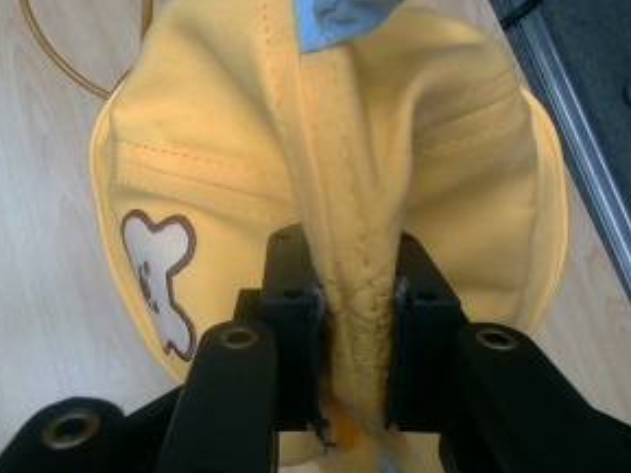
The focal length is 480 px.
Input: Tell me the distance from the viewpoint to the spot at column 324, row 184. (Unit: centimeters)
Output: 8.3 centimeters
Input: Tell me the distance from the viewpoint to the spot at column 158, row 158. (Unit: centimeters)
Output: 11.8 centimeters
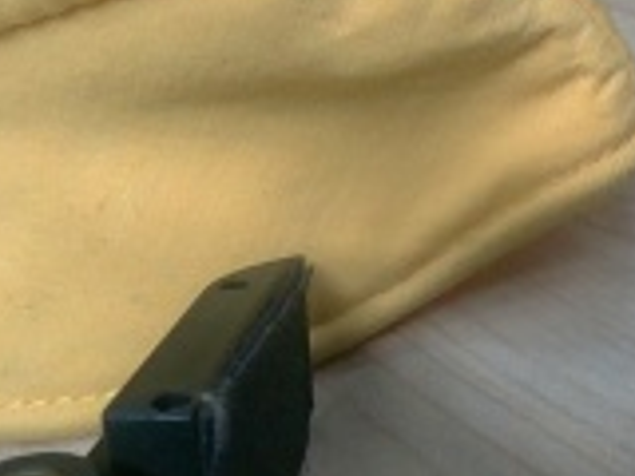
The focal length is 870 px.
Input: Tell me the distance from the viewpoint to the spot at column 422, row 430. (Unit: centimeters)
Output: 10.7 centimeters
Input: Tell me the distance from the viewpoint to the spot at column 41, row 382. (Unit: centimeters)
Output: 10.1 centimeters
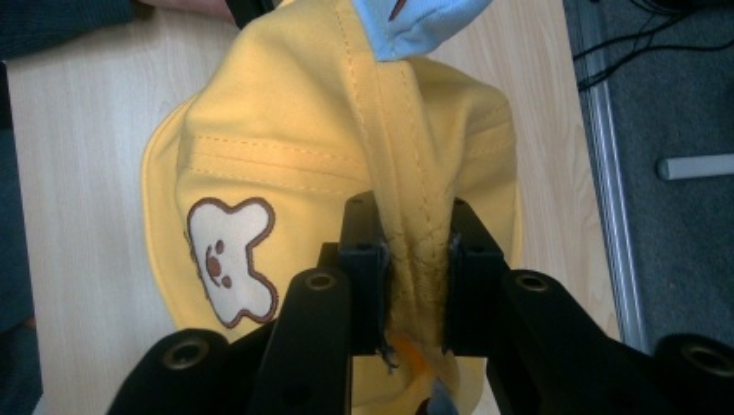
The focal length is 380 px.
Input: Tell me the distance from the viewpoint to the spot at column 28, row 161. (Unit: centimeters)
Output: 33.6 centimeters
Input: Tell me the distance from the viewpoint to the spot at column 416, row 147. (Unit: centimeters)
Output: 8.3 centimeters
